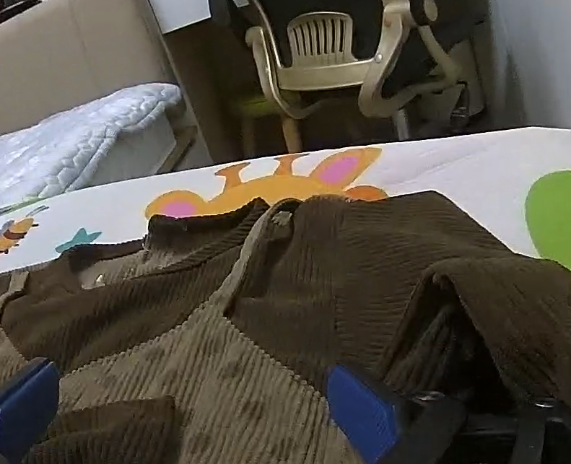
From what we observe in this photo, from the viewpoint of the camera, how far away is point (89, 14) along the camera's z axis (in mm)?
1316

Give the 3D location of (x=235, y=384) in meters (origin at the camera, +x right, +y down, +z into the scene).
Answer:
(-0.015, 0.050, 0.170)

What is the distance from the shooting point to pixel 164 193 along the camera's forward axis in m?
0.44

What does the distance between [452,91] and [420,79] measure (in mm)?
185

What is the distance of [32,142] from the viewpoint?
113.6 centimetres

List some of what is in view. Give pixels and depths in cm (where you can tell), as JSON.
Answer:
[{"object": "brown sweater", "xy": [258, 301]}, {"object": "white quilt", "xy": [41, 157], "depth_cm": 87.9}]

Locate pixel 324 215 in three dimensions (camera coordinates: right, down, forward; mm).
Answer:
(17, -7, 230)

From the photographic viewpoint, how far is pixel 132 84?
138.7 cm

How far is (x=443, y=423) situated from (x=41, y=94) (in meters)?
1.57

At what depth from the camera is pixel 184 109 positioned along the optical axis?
142.1 centimetres

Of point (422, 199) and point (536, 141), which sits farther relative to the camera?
point (536, 141)

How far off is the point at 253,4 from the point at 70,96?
58.1cm

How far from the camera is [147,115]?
3.792 feet

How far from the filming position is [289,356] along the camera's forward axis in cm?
17.5

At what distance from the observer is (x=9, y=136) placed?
4.552 ft

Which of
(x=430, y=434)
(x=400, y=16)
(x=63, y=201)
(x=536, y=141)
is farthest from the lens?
(x=400, y=16)

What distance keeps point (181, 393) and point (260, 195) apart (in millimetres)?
217

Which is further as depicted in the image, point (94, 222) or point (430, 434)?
point (94, 222)
